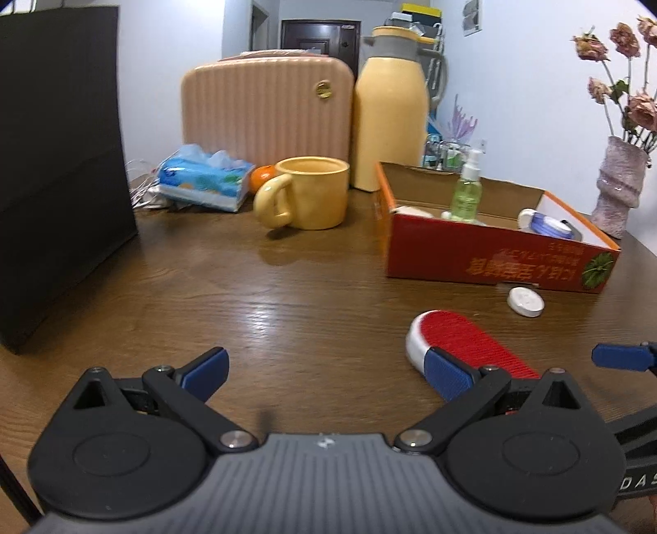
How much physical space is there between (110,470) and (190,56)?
9.885 feet

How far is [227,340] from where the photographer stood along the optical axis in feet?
0.748

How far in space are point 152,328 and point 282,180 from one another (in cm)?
21.8

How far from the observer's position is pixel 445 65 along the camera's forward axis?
1.440 feet

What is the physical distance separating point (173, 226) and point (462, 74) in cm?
247.6

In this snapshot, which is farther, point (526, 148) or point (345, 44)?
point (345, 44)

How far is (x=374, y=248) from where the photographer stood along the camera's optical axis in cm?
36.4

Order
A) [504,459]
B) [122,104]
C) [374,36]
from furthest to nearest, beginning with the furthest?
[122,104], [374,36], [504,459]

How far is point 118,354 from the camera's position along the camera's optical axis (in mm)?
201

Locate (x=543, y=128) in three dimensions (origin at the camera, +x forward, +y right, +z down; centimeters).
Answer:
(103.6, 99.8, -67.3)

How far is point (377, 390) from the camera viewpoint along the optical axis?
197 millimetres

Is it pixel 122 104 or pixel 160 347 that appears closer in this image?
pixel 160 347

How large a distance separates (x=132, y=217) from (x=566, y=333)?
1.782 feet

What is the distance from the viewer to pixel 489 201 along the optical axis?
0.473 metres

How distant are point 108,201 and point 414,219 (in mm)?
355

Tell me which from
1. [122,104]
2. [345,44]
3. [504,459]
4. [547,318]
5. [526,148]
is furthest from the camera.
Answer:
[345,44]

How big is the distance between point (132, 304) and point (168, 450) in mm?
257

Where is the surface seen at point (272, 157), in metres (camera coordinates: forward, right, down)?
(0.501, -0.094, -0.203)

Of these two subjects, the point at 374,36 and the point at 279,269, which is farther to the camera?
the point at 374,36

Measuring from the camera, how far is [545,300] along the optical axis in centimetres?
28.6

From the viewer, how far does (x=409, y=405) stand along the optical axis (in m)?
0.186

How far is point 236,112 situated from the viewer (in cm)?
45.4

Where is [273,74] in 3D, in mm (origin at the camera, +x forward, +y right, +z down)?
(419, -87, -326)
